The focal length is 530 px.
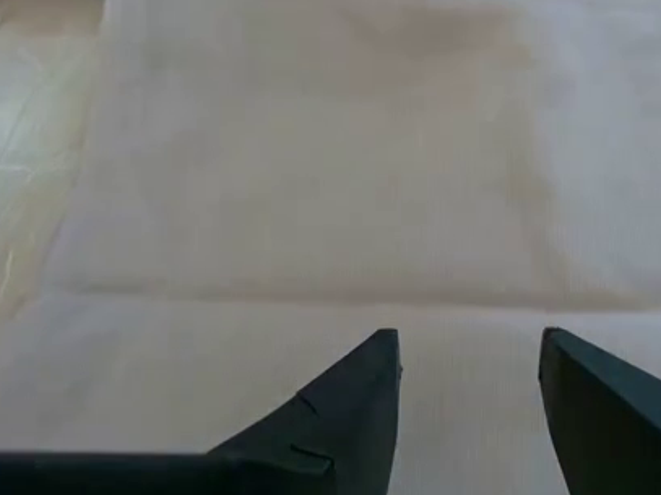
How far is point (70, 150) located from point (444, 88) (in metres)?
0.131

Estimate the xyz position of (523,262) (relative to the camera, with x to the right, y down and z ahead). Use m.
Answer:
(0.056, 0.004, 0.147)

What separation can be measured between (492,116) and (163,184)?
4.38 inches

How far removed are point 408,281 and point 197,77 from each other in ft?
0.367

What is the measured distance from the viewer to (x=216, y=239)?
169mm

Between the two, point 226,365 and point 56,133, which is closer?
point 226,365

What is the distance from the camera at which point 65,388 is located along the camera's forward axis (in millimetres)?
157

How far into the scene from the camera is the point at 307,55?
196 mm

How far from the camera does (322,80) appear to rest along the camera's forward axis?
7.48 inches

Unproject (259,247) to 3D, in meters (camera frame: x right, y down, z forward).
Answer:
(-0.021, 0.000, 0.165)

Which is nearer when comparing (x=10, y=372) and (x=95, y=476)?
(x=95, y=476)

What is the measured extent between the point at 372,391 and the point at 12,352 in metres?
0.133

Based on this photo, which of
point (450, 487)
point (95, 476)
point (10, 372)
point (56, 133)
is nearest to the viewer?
point (95, 476)

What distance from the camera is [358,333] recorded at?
5.81 inches

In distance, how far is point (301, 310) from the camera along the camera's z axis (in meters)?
0.154

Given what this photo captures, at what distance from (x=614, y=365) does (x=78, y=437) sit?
0.137 meters

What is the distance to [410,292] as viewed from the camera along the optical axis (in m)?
0.150

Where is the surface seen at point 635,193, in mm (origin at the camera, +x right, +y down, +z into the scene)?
(93, -17, 150)

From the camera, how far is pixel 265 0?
0.211 m

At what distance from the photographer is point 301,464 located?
55mm

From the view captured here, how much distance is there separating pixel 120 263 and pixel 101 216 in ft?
0.065

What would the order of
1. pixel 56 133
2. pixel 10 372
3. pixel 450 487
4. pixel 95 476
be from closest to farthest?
pixel 95 476, pixel 450 487, pixel 10 372, pixel 56 133
